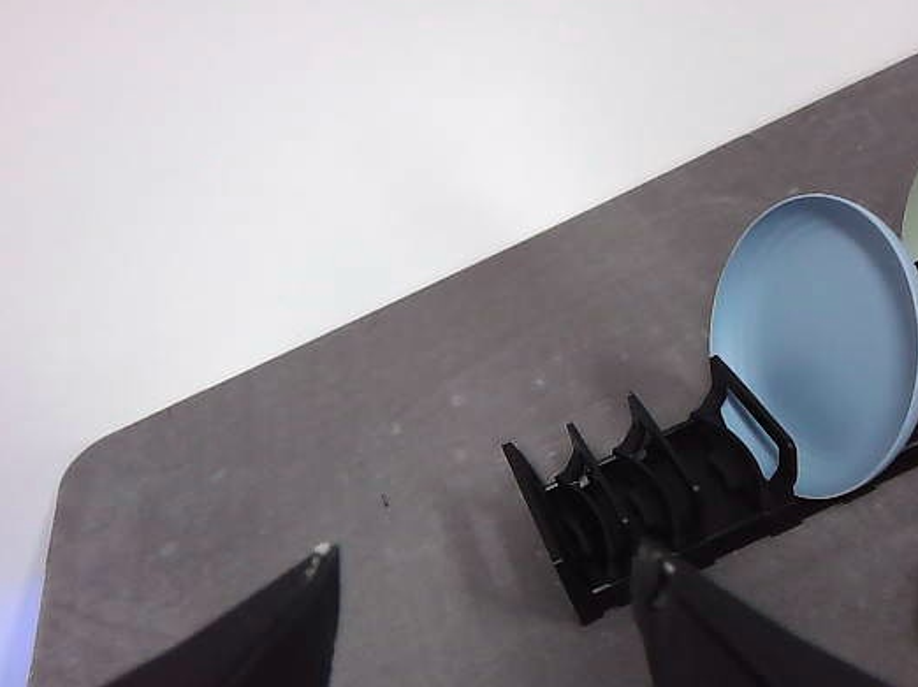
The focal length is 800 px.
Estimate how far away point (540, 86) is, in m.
0.804
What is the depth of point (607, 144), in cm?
86.9
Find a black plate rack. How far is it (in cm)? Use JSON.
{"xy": [672, 494], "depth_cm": 59.2}
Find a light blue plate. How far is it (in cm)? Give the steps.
Position in the image: (820, 324)
Opposite edges: (759, 219), (898, 451)
Size in pixels = √((898 − 759)² + (451 − 219)²) = 270 px
Physical size ≈ 18.3 cm
Distance = focal length × physical size ÷ size in pixels = 800 × 18.3 ÷ 270 = 54.2 cm
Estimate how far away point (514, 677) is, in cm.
55.4
